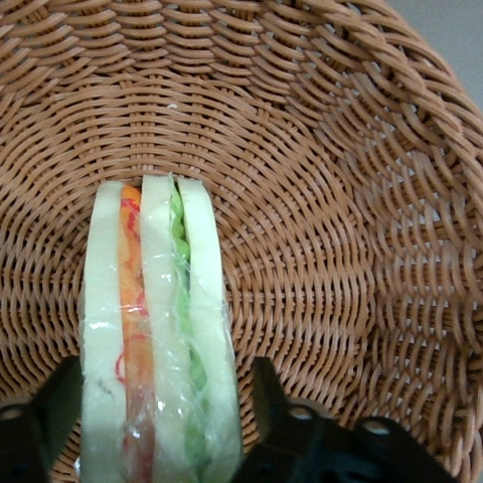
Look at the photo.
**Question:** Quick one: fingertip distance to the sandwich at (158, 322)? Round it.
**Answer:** The gap from the gripper tips to the sandwich at (158, 322) is around 2 inches.

